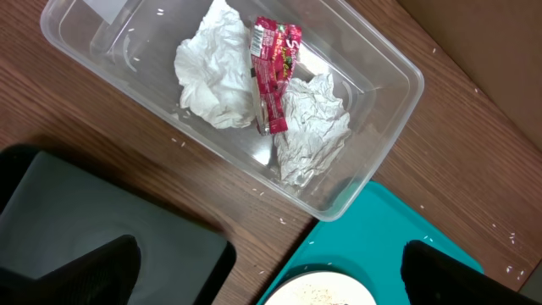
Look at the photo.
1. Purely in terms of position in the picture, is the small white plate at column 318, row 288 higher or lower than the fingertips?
lower
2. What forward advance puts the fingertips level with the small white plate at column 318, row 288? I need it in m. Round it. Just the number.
0.20
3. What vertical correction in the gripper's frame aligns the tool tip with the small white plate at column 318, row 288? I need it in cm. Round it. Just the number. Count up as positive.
-27
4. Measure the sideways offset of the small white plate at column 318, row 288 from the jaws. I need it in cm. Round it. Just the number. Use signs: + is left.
-7
